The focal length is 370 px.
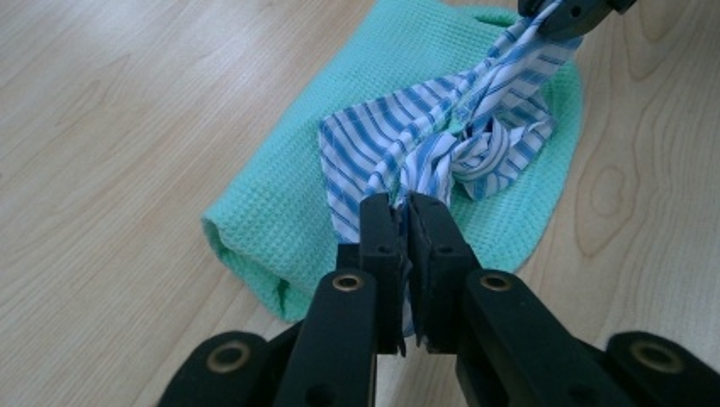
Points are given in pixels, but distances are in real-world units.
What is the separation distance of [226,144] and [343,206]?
0.087 metres

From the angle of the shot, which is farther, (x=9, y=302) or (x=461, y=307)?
(x=9, y=302)

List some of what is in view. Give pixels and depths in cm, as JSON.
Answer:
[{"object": "striped cloth", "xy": [433, 143], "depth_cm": 12.0}, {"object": "rolled green towel", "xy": [275, 194], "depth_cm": 13.7}]

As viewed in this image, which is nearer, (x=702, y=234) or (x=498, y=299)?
(x=498, y=299)

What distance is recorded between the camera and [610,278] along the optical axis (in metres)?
0.138

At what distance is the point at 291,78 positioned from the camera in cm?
20.5

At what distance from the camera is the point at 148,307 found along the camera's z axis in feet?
0.511

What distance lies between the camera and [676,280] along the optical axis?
135 mm

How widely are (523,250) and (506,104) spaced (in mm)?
57

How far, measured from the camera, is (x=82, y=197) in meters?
0.187

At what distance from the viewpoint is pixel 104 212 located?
181 millimetres

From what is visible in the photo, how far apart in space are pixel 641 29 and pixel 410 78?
0.125 metres

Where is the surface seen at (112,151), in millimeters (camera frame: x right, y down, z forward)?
(-134, -28, 198)

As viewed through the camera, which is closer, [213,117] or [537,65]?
[537,65]

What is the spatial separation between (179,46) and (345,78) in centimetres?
12.8

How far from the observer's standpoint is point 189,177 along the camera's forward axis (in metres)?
0.184

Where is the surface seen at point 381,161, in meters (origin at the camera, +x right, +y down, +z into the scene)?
(0.008, -0.016, 0.143)

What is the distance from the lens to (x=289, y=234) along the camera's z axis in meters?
0.134
